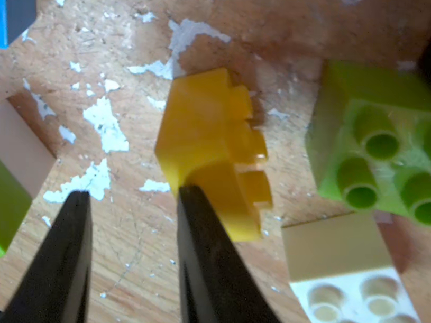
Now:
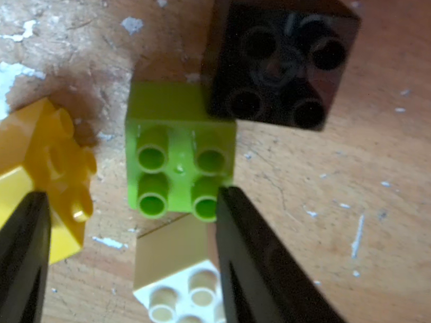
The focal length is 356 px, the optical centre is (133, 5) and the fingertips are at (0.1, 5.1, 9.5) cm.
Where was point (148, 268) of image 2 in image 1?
[307, 262]
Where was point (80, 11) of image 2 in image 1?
out of view
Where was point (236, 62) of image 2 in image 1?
out of view
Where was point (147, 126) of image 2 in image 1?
[365, 111]
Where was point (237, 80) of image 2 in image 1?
out of view
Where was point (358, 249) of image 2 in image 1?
out of view
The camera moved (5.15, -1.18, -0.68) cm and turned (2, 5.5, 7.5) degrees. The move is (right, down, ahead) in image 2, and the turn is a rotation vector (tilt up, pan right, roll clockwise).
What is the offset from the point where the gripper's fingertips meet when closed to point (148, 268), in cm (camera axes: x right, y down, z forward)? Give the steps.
Match in image 1: (307, 262)
Lens distortion: small
Corrected for the turn = (307, 262) rotated by (-2, -5.5, -7.5) degrees = (302, 247)
Shift in x = 302 - 148 = 154 px
Pixels from centre = 302 - 133 = 169 px
Depth = (focal length * move right - pixels from centre * move ahead) / shift = (356 * 5.15 - 169 * (-0.68)) / 154 = (1833.4 - (-114.92)) / 154 = 1948.32 / 154 = 12.7 cm
Right of the camera ~ 0.5 cm
Down from the camera ~ 8.8 cm
From the fingertips = (right, down, depth) - fingertips = (0.5, 8.8, 12.7) - (0.1, 5.1, 9.5) = (0.4, 3.7, 3.2) cm
Is that point where the fingertips would close? no
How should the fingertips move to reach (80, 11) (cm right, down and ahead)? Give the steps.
Match in image 1: out of view, so can't triangulate
Depth ~ 11.3 cm
Right of the camera = (x - centre x) * depth / focal length = (80 - 133) * 11.3 / 356 = -1.7 cm
Down from the camera = (y - centre y) * depth / focal length = (11 - 5) * 11.3 / 356 = 0.2 cm
From the fingertips = (right, down, depth) - fingertips = (-1.7, 0.2, 11.3) - (0.1, 5.1, 9.5) = (-1.8, -4.9, 1.8) cm
Is that point where the fingertips would close? no
